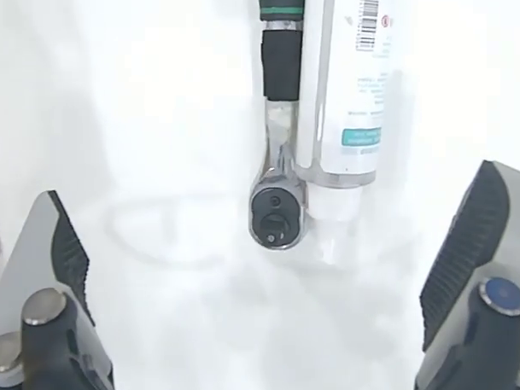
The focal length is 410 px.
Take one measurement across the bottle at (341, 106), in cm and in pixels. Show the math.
Real span ≈ 3.7 cm
Edges: (300, 104), (384, 110)
Span in the image = √((384 − 300)² + (110 − 104)²) = 84 px
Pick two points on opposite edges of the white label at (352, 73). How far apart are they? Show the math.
Real span ≈ 2.7 cm
Edges: (328, 71), (388, 77)
Span in the image = √((388 − 328)² + (77 − 71)²) = 60 px
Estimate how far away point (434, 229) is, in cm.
22.7
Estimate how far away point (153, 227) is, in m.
0.256
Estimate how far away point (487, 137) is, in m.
0.210
